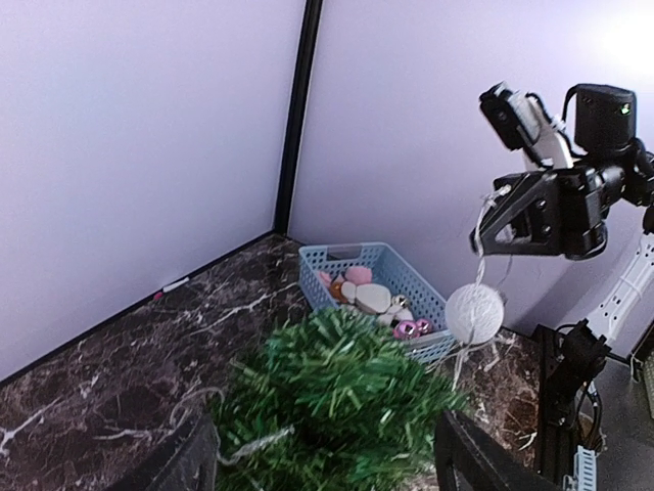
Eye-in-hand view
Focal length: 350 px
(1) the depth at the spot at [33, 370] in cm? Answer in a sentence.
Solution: It's 38.9 centimetres away.
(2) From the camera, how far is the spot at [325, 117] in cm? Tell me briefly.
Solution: 81.8 centimetres.
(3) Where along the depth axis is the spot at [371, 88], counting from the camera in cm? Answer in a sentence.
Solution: The depth is 73.4 centimetres.
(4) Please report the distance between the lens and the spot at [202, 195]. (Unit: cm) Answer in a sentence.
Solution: It's about 68.4 centimetres away.
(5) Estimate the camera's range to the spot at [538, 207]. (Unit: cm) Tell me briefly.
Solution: Somewhere near 23.4 centimetres.
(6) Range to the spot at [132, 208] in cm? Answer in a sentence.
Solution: The camera is 53.6 centimetres from the spot at [132, 208].
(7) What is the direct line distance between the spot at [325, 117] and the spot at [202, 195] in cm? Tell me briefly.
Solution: Estimated: 35.6 centimetres.
